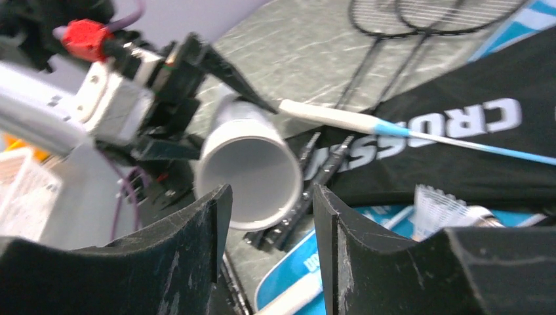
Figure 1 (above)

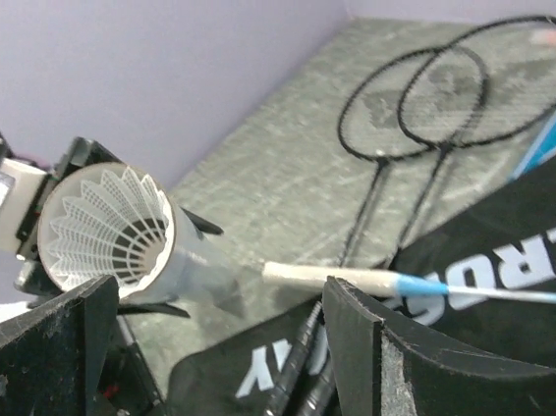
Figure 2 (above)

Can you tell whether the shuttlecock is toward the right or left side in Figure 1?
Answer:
right
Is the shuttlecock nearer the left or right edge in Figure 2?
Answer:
left
